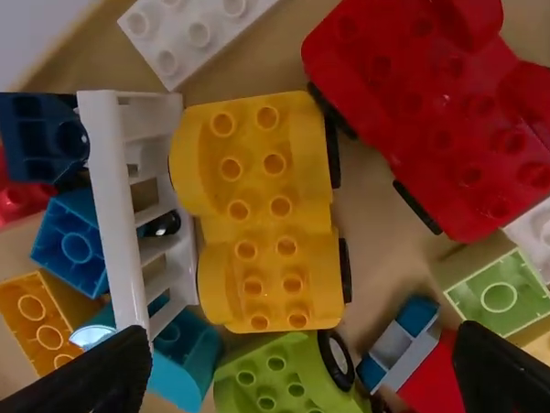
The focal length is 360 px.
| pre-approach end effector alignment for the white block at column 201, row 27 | left by 0.039 m; up by 0.077 m |
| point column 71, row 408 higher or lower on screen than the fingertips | lower |
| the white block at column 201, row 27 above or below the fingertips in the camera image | above |
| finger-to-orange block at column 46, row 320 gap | 0.140 m |
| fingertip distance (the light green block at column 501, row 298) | 0.087 m |
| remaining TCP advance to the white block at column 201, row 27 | 0.085 m |
